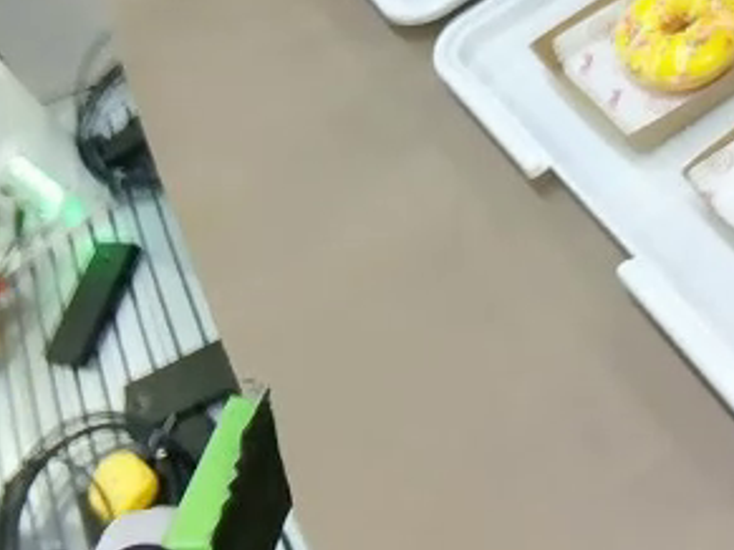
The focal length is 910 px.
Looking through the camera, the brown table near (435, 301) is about 59 centimeters away.
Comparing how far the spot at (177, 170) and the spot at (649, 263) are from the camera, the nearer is the spot at (649, 263).
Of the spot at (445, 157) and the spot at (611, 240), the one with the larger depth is the spot at (445, 157).
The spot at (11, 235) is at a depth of 103 centimeters.
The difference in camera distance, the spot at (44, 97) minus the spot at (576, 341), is 211 centimeters.
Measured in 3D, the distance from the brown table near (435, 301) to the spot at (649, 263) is 15 centimeters.
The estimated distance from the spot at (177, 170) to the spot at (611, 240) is 40 centimeters.
